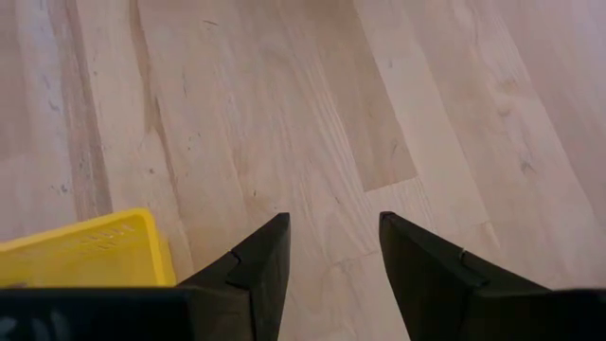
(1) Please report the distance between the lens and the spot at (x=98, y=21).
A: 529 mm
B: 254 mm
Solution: B
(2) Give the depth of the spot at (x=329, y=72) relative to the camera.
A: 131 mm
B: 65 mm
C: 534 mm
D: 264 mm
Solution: D
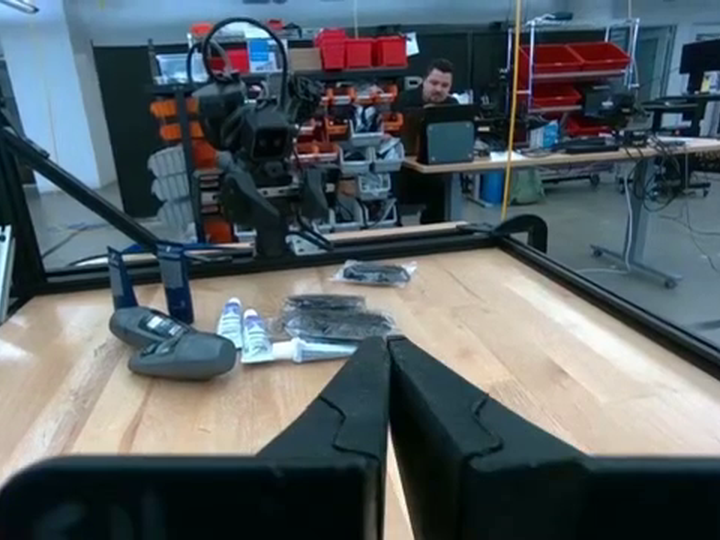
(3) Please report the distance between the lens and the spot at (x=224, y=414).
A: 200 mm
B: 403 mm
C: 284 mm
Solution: B
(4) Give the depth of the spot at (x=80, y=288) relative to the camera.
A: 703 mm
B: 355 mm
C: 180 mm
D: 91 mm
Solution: A
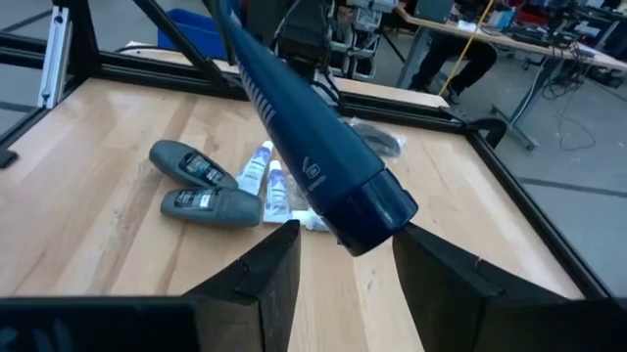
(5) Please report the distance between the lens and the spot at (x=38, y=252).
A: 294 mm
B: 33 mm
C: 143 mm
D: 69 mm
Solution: A
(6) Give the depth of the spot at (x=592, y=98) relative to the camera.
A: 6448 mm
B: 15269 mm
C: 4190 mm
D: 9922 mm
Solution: C
